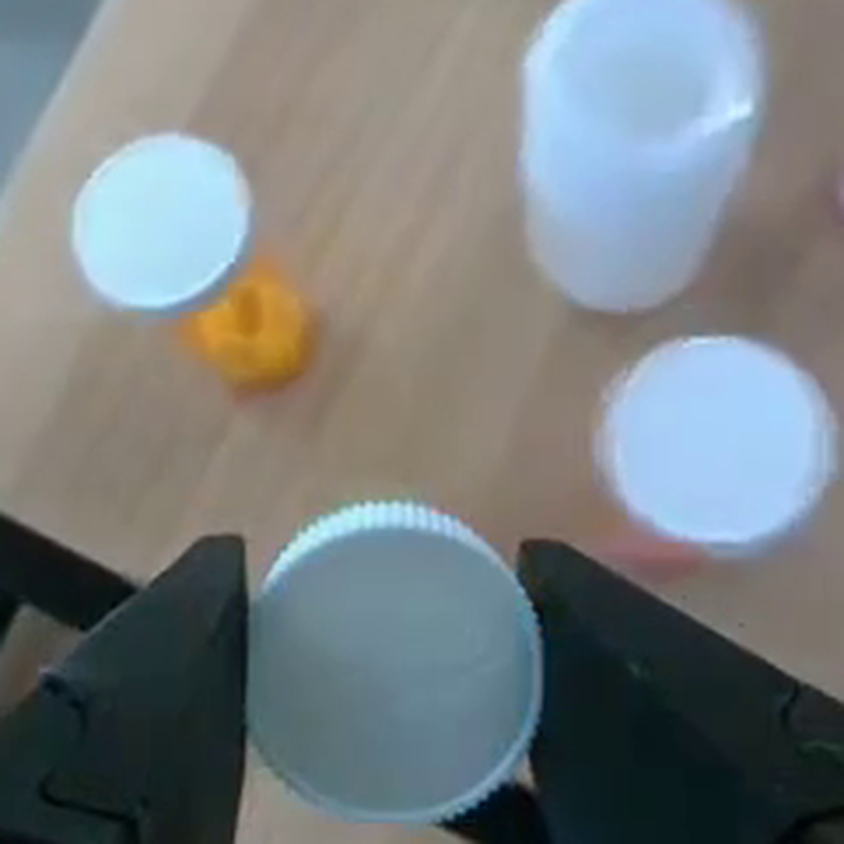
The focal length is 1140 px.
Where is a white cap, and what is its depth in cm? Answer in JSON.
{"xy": [397, 628], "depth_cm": 9.6}
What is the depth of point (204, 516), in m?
0.22
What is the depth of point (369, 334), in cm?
21.6
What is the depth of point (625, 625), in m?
0.09
